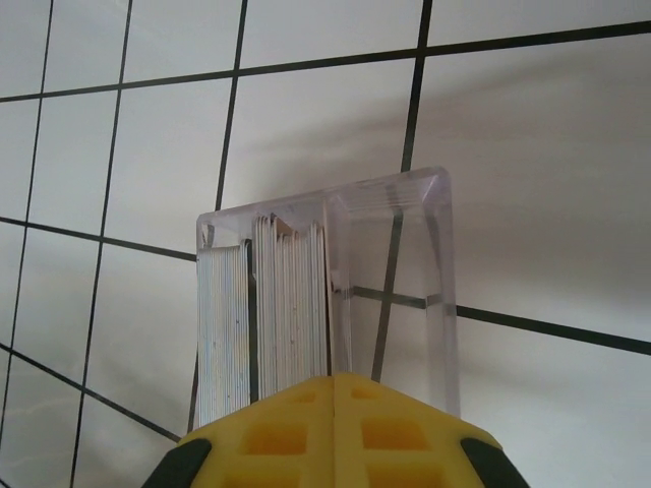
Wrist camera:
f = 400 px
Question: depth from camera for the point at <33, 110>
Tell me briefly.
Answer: The point at <33, 110> has a depth from the camera of 31.4 cm.

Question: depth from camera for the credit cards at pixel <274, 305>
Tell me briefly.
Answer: The credit cards at pixel <274, 305> has a depth from the camera of 11.5 cm.

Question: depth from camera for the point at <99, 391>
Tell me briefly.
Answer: The point at <99, 391> has a depth from the camera of 25.6 cm.

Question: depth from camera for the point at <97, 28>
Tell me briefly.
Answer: The point at <97, 28> has a depth from the camera of 27.5 cm.

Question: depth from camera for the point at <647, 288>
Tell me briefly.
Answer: The point at <647, 288> has a depth from the camera of 12.3 cm.

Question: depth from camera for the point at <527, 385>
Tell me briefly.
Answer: The point at <527, 385> has a depth from the camera of 13.8 cm.

